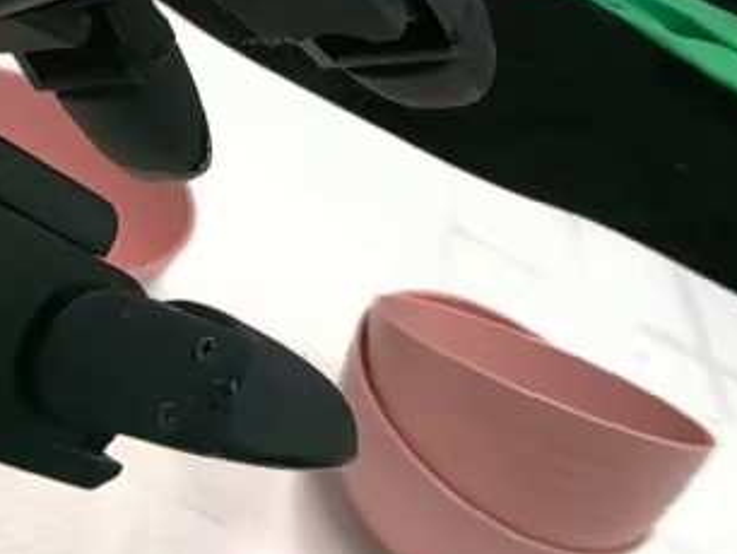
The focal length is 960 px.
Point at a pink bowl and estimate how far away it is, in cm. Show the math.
Position in the image: (579, 458)
Opposite edges: (375, 357), (670, 505)
Apparent size = √((670 - 375)² + (505 - 357)²) = 330 px
Actual size ≈ 9.9 cm
Depth = focal length × actual size / apparent size = 960 × 9.9 / 330 = 28.8 cm
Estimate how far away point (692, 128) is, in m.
0.882
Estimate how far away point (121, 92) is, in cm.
14.2
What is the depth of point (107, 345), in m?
0.107
